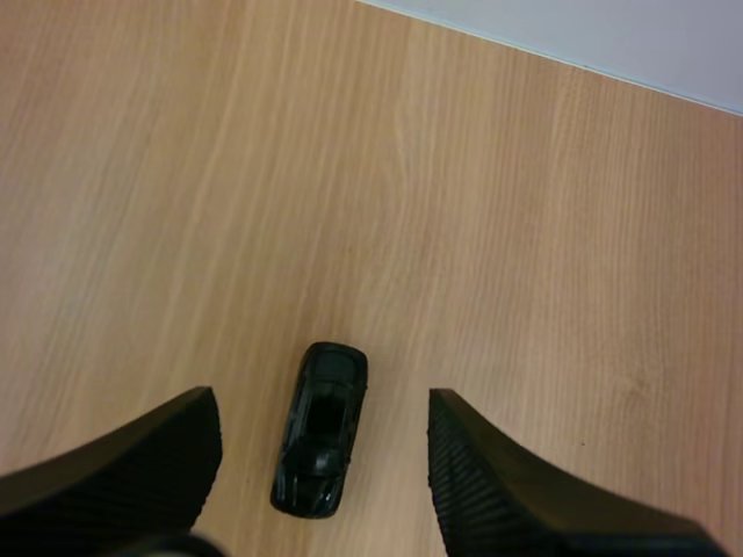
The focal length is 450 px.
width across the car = 1.0 inches.
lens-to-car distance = 6.6 inches.
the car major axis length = 2.6 inches.
